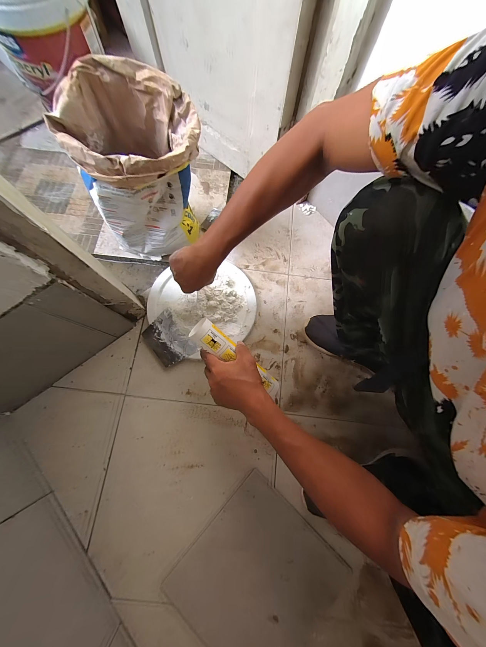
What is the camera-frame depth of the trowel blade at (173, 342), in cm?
57.9
